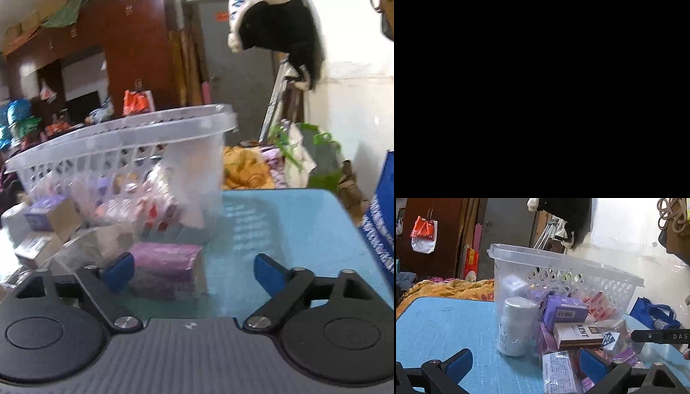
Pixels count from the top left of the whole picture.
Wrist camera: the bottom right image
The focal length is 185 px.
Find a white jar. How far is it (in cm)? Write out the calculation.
Position in the image: (516, 326)
Edge pixels: (499, 324), (536, 329)
Size in pixels = sqrt((536 - 499)**2 + (329 - 324)**2) = 37 px
Real size ~ 4.8 cm
Distance from the camera = focal length * real size / size in pixels = 185 * 4.8 / 37 = 24.0 cm
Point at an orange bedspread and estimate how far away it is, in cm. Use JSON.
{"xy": [447, 289], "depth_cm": 113.5}
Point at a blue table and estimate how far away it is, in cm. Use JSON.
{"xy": [439, 326], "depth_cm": 27.1}
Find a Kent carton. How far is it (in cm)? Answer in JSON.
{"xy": [578, 334], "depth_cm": 21.7}
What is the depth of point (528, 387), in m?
0.192
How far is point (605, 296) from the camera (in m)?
0.293
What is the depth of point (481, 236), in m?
2.481
